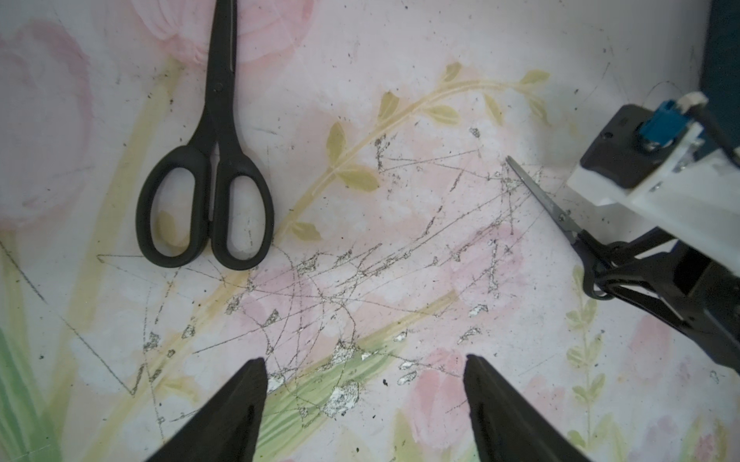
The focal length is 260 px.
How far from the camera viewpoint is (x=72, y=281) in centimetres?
14.2

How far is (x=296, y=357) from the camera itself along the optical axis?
0.175 m

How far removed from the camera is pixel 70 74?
0.137 m

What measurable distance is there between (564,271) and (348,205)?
19.4cm

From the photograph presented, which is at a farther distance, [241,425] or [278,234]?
[278,234]

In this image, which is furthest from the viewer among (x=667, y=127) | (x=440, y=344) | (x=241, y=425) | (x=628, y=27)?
(x=628, y=27)

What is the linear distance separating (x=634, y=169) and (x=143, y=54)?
280 mm

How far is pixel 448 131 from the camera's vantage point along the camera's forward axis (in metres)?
0.194

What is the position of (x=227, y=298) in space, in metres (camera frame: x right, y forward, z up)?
(-0.089, 0.162, -0.039)

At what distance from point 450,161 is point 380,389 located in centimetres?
16.4

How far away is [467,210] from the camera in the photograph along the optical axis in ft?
0.661

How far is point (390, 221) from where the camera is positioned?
7.34 inches

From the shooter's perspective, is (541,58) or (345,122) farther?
(541,58)

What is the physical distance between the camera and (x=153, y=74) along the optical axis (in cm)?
14.7

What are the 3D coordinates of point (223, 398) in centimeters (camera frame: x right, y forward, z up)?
(-4.1, 7.4, -4.4)

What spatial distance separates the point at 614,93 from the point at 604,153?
13.6cm

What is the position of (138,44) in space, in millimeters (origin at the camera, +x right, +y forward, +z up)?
(-132, 144, 100)

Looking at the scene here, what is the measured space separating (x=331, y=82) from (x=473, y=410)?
181 mm

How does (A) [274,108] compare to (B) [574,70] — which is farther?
(B) [574,70]

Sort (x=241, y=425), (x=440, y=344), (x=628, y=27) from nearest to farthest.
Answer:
(x=241, y=425)
(x=440, y=344)
(x=628, y=27)

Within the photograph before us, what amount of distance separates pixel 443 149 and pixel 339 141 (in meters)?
0.078

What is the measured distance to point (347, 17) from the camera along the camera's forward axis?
0.564 ft

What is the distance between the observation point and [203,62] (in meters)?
0.153
